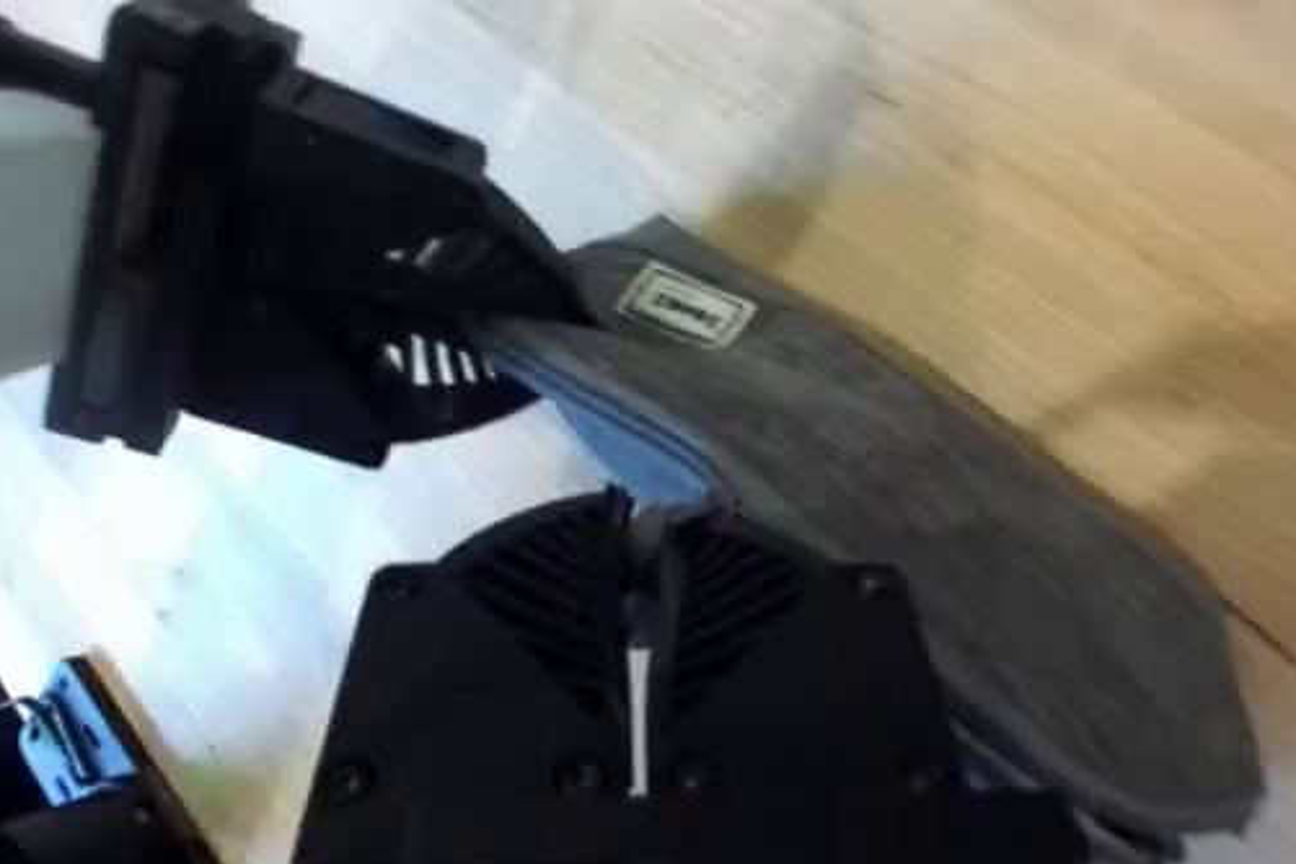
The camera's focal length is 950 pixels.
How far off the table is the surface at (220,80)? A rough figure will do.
approximately 17cm
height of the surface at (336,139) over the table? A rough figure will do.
approximately 14cm
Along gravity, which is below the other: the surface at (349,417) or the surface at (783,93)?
the surface at (783,93)
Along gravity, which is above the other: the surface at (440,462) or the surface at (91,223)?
the surface at (91,223)
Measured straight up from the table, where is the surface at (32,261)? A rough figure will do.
approximately 19cm
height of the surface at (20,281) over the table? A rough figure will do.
approximately 19cm
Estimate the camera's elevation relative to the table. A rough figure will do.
approximately 30cm
